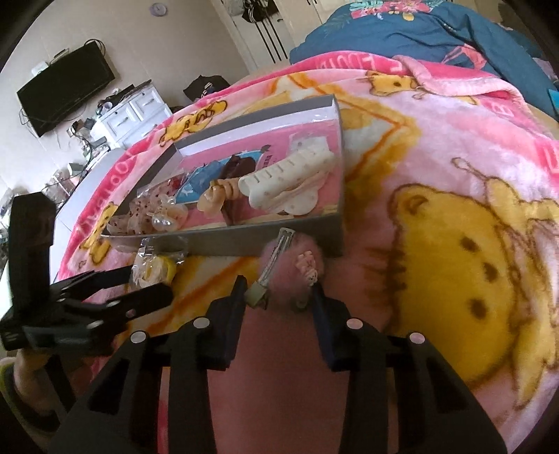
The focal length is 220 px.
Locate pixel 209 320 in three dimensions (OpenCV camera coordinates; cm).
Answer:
(-2.7, 3.6, 7.7)

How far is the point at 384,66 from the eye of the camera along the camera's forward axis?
300mm

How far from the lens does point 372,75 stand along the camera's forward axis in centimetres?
29.7

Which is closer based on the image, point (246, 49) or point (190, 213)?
point (190, 213)

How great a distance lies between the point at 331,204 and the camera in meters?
0.168

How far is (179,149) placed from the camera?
36.5 cm

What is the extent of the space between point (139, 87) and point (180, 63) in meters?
0.960

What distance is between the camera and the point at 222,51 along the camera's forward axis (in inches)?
83.84

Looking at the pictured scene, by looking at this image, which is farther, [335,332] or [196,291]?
[196,291]

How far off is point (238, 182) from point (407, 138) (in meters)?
0.184

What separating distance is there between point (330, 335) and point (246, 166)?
18.9cm

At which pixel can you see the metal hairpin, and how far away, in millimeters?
(272, 265), 110 millimeters

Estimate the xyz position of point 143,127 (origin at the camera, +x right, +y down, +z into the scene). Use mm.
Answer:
(-957, -728, 1184)

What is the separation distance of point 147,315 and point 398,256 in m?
0.208

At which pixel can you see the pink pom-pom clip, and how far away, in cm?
[297, 268], 10.9 cm

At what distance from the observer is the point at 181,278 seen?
6.71 inches

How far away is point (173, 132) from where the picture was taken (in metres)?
0.534

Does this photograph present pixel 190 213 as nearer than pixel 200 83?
Yes

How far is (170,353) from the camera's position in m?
0.061
